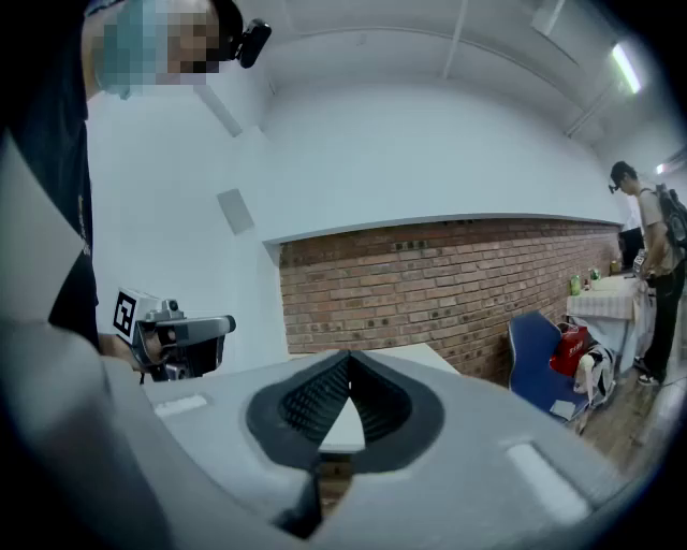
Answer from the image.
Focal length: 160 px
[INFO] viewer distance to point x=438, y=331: 814 mm
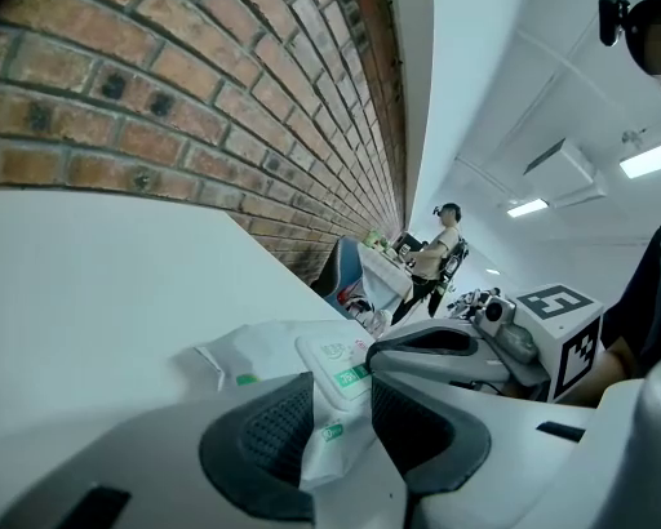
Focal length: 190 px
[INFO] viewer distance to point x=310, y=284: 1370 mm
